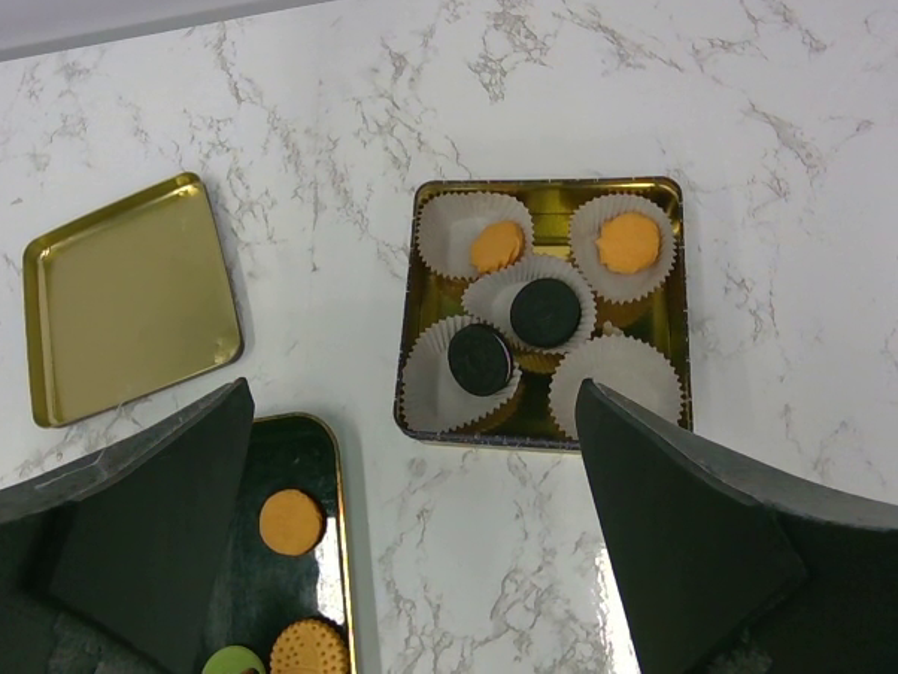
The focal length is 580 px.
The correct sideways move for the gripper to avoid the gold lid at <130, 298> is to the right.
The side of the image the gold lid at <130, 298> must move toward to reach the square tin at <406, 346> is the right.
